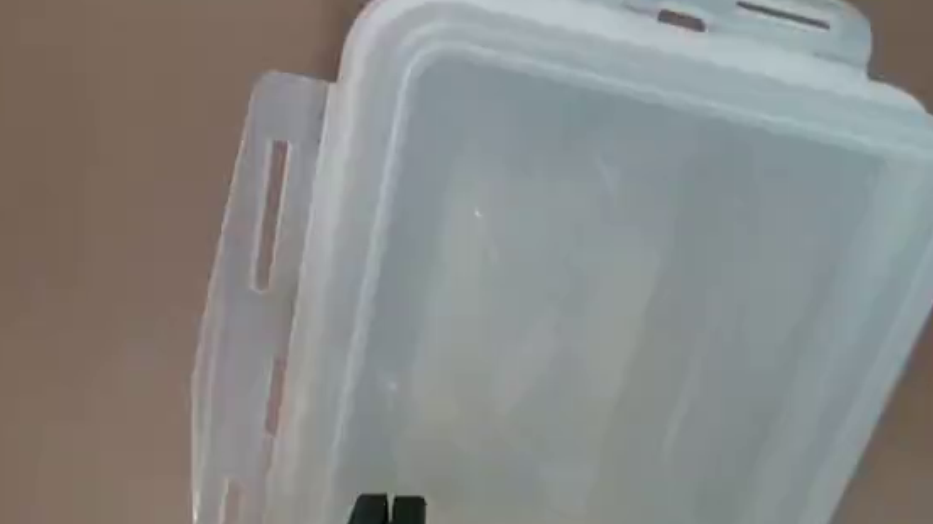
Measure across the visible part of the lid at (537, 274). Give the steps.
Actual size ≈ 27.9 cm
Endpoints: (227, 218), (912, 342)
Size in pixels = √((912 - 227)² + (342 - 218)²) = 696 px
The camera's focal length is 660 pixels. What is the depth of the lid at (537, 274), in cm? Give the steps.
Distance = focal length × actual size / size in pixels = 660 × 27.9 / 696 = 26.5 cm
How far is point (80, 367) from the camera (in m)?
0.288
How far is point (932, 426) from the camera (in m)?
0.320
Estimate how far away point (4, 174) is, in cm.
25.9
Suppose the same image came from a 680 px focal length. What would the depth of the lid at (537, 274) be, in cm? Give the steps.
Distance = focal length × actual size / size in pixels = 680 × 27.9 / 696 = 27.3 cm
